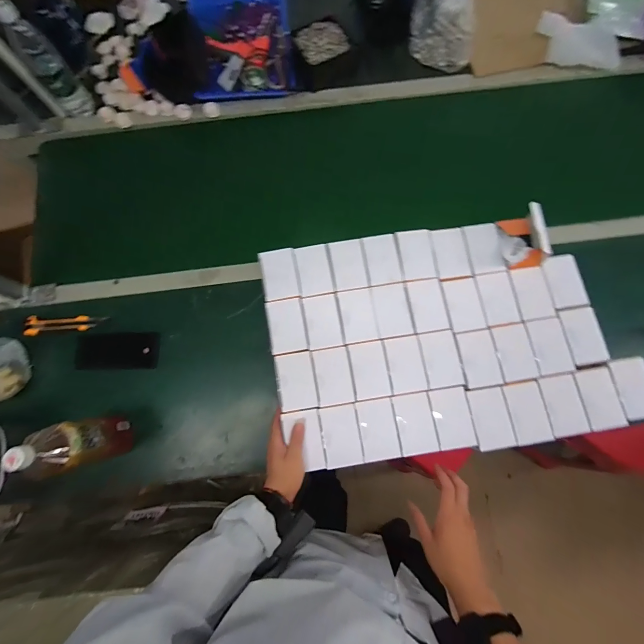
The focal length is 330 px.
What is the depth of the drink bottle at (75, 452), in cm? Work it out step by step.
Opposite edges: (2, 466), (131, 424)
True size parallel to the image plane ~ 22.5 cm
Size in pixels = sqrt((131 - 2)**2 + (466 - 424)**2) = 136 px
Distance from the camera = focal length * true size / size in pixels = 330 * 22.5 / 136 = 54.6 cm
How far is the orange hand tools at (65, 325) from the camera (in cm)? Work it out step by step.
Opposite edges: (24, 321), (106, 320)
True size parallel to the image plane ~ 17.1 cm
Size in pixels = sqrt((106 - 24)**2 + (321 - 320)**2) = 82 px
Distance from the camera = focal length * true size / size in pixels = 330 * 17.1 / 82 = 68.8 cm
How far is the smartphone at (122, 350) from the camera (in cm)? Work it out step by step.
Opposite edges: (76, 350), (159, 350)
True size parallel to the image plane ~ 17.5 cm
Size in pixels = 159 - 76 = 83 px
Distance from the camera = focal length * true size / size in pixels = 330 * 17.5 / 83 = 69.6 cm
